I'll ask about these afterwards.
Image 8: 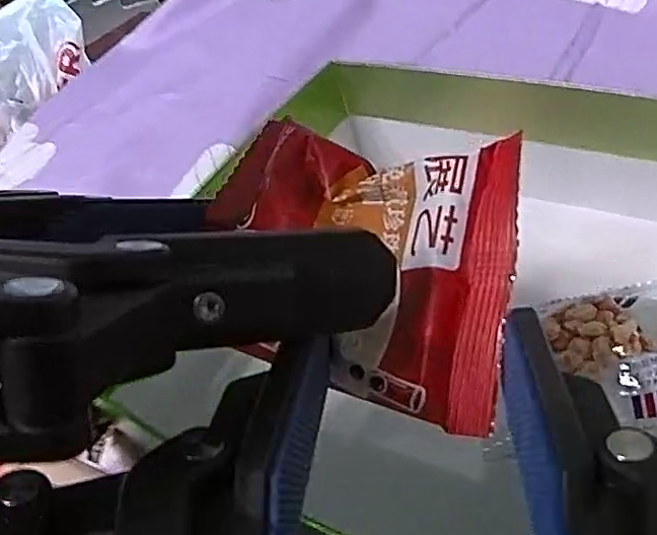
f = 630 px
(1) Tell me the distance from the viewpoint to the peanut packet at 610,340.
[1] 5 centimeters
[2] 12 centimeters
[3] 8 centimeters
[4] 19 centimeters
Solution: [4]
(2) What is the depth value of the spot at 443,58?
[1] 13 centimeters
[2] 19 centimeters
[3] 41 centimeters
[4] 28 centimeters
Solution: [3]
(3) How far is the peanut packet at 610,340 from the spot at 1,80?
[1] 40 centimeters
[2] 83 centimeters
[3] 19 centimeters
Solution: [2]
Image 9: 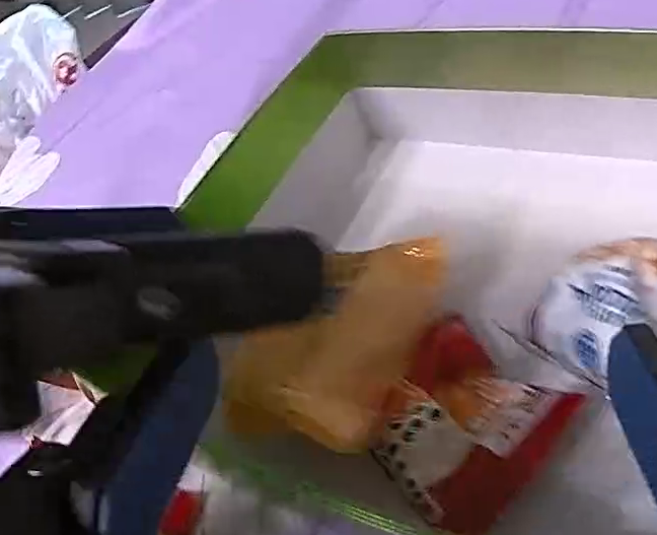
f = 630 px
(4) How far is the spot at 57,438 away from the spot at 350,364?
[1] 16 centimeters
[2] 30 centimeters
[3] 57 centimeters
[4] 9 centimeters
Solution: [1]
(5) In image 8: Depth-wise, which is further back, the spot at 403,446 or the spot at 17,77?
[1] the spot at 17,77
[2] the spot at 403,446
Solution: [1]
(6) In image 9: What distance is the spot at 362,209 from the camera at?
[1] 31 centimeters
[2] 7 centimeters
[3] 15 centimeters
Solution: [1]
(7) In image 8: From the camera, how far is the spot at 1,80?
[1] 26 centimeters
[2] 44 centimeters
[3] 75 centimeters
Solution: [3]
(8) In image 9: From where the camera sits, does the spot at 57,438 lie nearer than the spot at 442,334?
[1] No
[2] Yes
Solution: [1]
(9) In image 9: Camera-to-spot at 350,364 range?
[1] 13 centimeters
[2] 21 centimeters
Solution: [2]
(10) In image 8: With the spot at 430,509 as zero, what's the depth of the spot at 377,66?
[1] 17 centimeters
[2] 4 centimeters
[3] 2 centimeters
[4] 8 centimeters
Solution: [4]
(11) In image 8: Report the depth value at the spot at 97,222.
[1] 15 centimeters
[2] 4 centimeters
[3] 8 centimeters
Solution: [1]
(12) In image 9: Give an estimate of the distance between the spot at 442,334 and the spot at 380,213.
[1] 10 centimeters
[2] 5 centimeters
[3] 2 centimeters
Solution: [1]
